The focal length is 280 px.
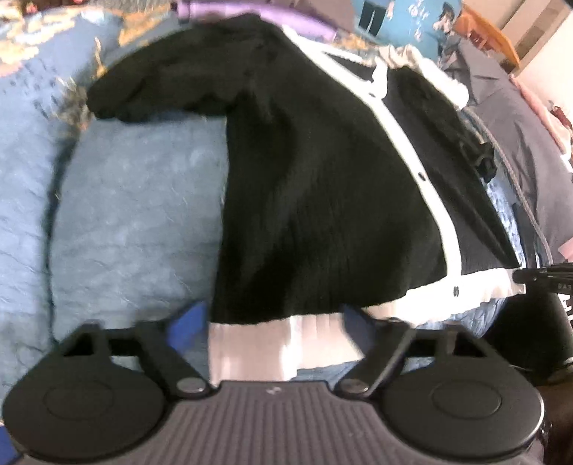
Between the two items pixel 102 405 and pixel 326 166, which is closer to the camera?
pixel 102 405

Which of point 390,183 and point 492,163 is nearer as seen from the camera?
point 390,183

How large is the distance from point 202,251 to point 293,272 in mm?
62

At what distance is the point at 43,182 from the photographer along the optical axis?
17.8 cm

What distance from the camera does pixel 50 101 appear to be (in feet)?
0.65

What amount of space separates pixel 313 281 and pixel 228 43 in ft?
0.91

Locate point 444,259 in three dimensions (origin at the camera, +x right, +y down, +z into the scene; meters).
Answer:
(0.150, 0.025, 0.234)

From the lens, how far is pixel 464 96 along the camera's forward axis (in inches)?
16.65

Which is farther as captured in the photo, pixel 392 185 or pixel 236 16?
pixel 236 16

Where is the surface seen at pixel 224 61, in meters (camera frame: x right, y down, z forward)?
(-0.061, -0.175, 0.242)

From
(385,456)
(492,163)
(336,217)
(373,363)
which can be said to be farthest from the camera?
(492,163)

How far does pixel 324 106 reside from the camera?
255 mm

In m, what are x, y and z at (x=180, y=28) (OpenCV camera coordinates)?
(-0.147, -0.297, 0.302)

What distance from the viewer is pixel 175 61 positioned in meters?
0.23

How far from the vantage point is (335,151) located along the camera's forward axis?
0.741 ft

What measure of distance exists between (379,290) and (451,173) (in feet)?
0.75

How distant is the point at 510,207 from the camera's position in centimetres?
42.7

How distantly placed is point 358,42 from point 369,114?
1.100ft

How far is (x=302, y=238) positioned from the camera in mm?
190

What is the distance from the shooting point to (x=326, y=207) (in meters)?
0.20

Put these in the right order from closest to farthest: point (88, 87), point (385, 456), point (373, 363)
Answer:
point (385, 456) < point (373, 363) < point (88, 87)

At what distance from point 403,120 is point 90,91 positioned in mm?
370

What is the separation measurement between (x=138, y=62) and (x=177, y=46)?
0.160 feet
